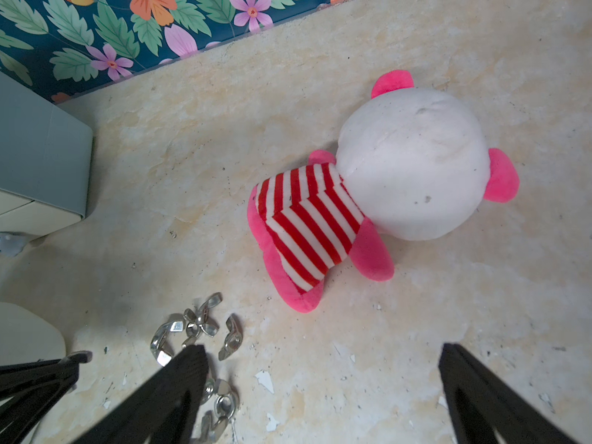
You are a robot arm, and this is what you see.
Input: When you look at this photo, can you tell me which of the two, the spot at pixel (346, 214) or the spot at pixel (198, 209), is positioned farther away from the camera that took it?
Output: The spot at pixel (198, 209)
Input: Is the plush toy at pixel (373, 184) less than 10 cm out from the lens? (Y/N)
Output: N
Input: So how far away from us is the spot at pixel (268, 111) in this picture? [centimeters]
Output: 30.2 cm
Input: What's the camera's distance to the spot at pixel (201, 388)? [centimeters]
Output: 9.7 cm
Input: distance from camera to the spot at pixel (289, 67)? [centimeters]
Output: 31.5 cm
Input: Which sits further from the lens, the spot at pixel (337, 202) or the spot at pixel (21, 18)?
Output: The spot at pixel (21, 18)
